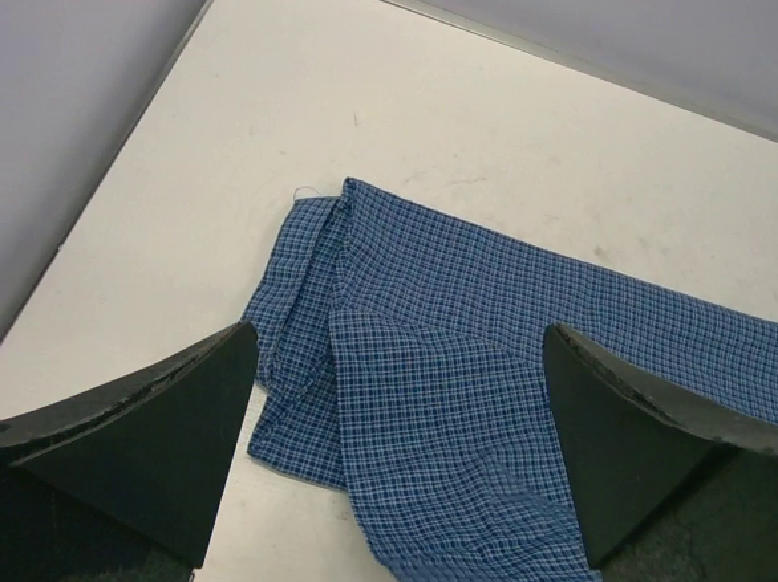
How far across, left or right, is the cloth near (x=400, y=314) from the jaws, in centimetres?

left by 1.5cm

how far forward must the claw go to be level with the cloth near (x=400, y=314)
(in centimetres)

18.0cm

